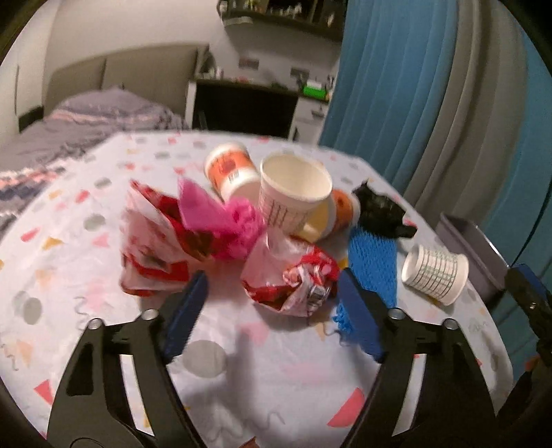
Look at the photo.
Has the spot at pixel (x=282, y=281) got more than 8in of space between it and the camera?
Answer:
no
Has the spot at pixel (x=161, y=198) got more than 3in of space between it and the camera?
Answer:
yes
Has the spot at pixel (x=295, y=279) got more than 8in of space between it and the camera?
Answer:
no
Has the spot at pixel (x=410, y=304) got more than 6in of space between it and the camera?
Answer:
yes
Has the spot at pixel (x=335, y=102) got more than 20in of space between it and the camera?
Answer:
yes
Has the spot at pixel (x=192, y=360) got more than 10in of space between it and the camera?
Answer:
no
